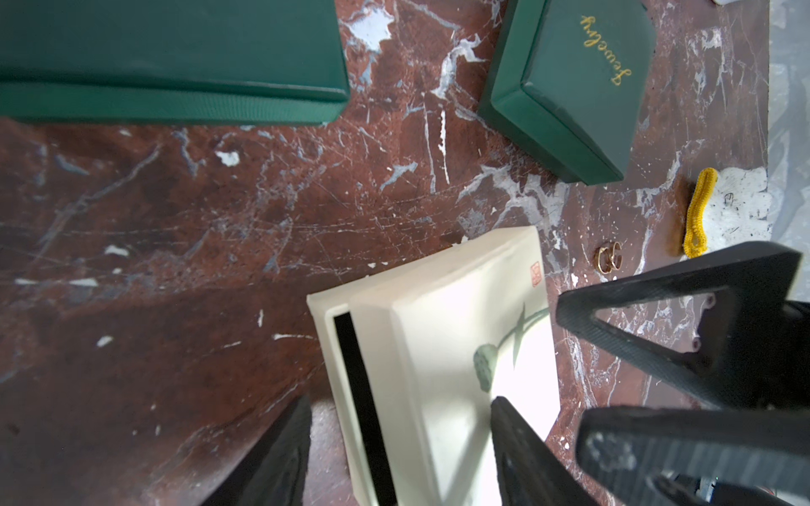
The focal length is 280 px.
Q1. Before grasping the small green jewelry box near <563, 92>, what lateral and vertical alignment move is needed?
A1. right by 7.0 cm / up by 9.0 cm

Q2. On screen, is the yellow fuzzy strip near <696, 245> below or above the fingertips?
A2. above

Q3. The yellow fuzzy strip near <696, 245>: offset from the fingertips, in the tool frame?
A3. right by 27.1 cm / down by 2.5 cm / forward by 17.4 cm

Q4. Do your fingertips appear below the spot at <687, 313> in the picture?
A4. yes

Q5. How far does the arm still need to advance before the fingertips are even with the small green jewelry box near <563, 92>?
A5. 7.7 cm

